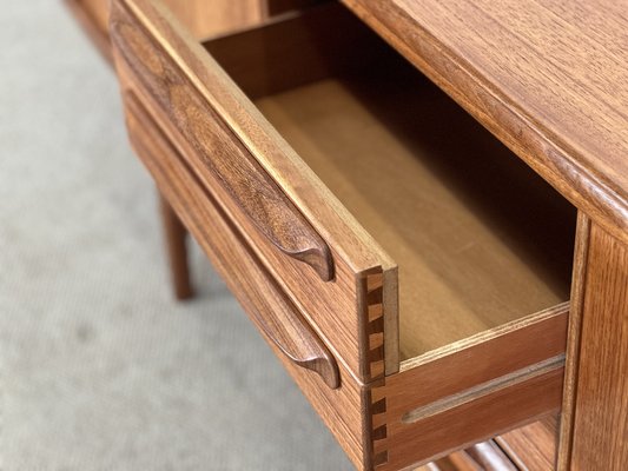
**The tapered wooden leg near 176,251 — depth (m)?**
Maybe 2.29 m.

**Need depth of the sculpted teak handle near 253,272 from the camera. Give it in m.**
I'd say 1.59 m.

